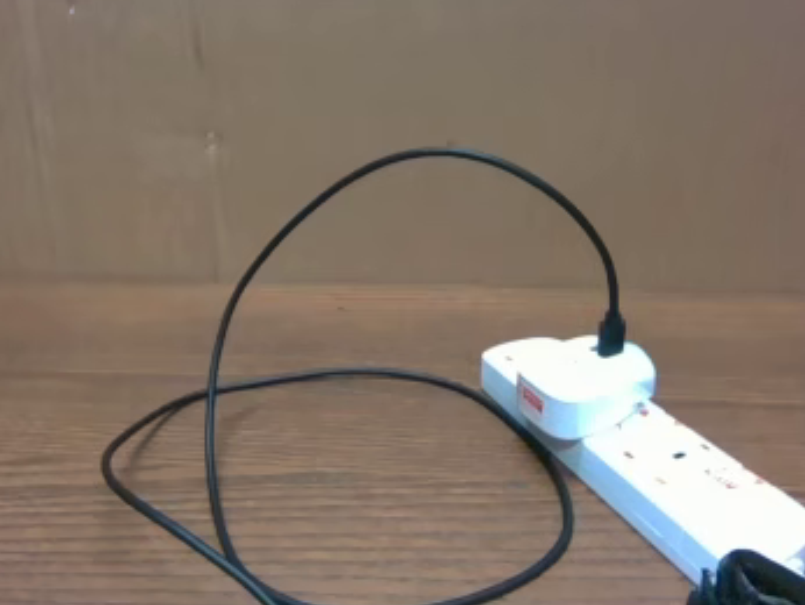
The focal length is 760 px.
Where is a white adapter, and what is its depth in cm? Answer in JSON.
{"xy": [703, 508], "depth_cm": 33.7}
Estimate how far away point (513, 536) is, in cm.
36.0
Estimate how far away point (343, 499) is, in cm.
38.9
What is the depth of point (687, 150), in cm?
55.9
